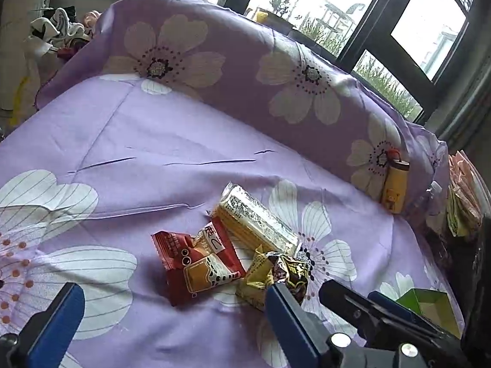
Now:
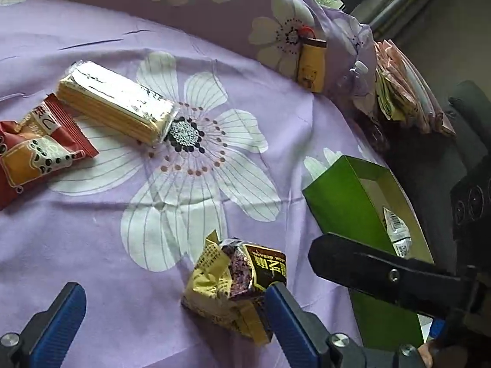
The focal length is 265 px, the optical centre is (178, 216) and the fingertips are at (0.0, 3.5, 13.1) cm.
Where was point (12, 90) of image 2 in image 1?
[179, 199]
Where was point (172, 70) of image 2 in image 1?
[293, 199]
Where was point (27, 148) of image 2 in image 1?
[205, 265]
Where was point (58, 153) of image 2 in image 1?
[223, 272]
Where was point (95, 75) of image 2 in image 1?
[246, 203]
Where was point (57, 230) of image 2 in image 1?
[216, 330]
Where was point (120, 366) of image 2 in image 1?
out of view
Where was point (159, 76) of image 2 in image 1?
[284, 205]
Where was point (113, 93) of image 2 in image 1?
[259, 223]
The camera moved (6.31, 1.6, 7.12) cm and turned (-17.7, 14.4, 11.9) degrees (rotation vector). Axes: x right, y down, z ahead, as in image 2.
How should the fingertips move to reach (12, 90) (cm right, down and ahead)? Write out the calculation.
Match in image 1: (179, 199)
Lens distortion: too large to triangulate
Depth by eye ≈ 17.0 cm
Right of the camera ≈ -13.8 cm
Down from the camera ≈ -10.5 cm
From the fingertips = (right, down, depth) − fingertips = (-13.8, -10.5, 17.0) − (0.0, 3.5, 13.1) = (-13.8, -14.0, 3.9) cm
Would the fingertips close on that exact spot? no
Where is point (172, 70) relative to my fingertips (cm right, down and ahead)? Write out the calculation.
Match in image 1: (293, 199)
Lens distortion: too large to triangulate
Depth by eye ≈ 28.5 cm
Right of the camera ≈ -0.7 cm
Down from the camera ≈ -17.6 cm
From the fingertips = (right, down, depth) − fingertips = (-0.7, -17.6, 28.5) − (0.0, 3.5, 13.1) = (-0.7, -21.1, 15.4) cm
Would the fingertips close on that exact spot? no
